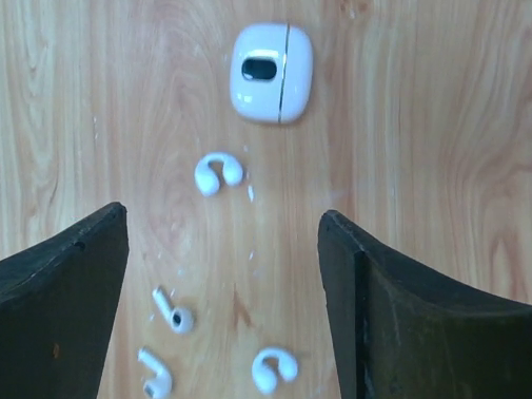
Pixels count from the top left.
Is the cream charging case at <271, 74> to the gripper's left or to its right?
right
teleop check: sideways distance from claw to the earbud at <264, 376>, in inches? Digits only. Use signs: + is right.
0.8
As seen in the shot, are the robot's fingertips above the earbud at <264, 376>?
yes
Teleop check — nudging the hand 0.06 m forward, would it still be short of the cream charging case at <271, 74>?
yes
